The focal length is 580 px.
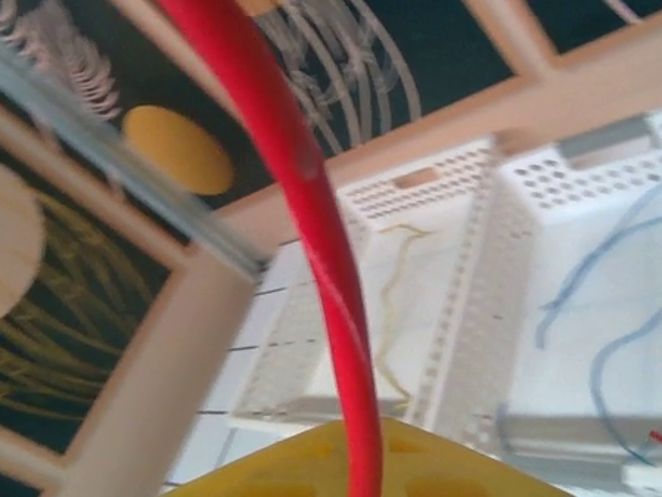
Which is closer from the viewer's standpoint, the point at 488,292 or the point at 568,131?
the point at 488,292

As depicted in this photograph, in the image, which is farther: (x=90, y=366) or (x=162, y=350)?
(x=162, y=350)

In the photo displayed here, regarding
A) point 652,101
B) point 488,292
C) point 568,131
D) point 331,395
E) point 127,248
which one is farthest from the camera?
point 127,248

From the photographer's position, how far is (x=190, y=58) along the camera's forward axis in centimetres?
70.9

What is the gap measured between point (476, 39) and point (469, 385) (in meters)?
0.329

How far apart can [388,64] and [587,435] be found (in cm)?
40.7

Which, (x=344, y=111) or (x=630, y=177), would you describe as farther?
(x=344, y=111)

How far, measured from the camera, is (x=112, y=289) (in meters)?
0.871

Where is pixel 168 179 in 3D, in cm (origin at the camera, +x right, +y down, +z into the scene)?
(-25.7, -11.0, 93.0)

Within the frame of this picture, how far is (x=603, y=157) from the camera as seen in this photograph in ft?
1.633

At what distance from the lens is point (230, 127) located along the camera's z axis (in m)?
0.788

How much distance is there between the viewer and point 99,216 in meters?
0.881

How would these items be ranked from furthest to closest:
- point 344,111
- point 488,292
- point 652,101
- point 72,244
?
point 72,244 → point 344,111 → point 652,101 → point 488,292

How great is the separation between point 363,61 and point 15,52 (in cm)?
50.8

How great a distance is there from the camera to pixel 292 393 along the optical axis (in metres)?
0.667

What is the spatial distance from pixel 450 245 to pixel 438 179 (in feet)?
0.260

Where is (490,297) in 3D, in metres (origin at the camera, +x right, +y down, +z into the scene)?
(0.138, 0.042, 0.500)

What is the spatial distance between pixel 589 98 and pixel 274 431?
445 mm

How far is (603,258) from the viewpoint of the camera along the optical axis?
50.3cm

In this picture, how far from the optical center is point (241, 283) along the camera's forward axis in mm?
1024

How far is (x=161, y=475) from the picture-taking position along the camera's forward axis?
2.613ft

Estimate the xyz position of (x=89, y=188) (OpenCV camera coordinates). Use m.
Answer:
(-0.362, -0.091, 0.878)

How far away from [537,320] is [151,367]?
1.948 ft
